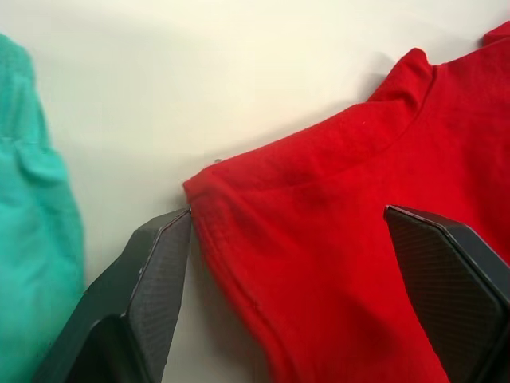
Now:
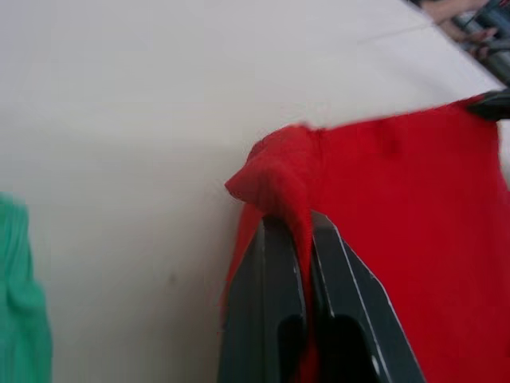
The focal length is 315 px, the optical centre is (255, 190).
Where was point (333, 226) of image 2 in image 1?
on the gripper
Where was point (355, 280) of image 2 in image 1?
on the gripper
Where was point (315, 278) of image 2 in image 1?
on the gripper
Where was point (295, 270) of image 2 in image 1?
on the gripper
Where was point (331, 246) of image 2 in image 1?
on the gripper
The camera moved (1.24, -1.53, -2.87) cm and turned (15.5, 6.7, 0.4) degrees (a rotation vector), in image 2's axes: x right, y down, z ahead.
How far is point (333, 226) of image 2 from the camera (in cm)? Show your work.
Same point in image 1: it moves with the camera, so can't triangulate
Depth ~ 7.0 cm
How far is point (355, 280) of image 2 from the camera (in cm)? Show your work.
Same point in image 1: it moves with the camera, so can't triangulate
Depth ~ 6.0 cm
